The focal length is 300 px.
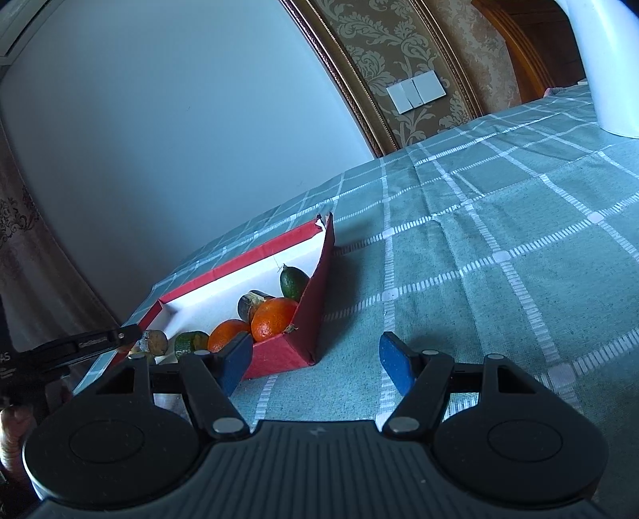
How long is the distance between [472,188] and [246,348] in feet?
0.954

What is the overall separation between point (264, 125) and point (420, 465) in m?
0.947

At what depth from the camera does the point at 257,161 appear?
0.890 meters

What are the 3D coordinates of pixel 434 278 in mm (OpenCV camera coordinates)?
(87, 8, 208)

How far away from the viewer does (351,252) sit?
1.034 ft

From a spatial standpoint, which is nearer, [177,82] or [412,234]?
[412,234]

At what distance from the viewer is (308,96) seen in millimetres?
809

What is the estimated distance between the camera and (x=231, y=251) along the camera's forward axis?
59.4 cm

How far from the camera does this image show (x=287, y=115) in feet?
2.732

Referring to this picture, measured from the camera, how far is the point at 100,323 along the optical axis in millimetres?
1038

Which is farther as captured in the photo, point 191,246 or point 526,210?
point 191,246

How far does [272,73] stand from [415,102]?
44.2 cm

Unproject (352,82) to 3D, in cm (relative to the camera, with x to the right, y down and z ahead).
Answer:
(10.2, -52.6, 72.8)

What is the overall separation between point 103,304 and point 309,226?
1172mm

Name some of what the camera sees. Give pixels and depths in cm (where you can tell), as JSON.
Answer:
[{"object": "light switch", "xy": [415, 93], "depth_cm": 74.5}, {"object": "brown fruit", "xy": [156, 341], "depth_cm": 33.2}, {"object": "white kettle", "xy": [602, 64]}]

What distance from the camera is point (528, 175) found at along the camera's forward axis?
25.0cm

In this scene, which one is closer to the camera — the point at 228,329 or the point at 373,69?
the point at 228,329

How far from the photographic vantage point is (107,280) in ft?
3.382
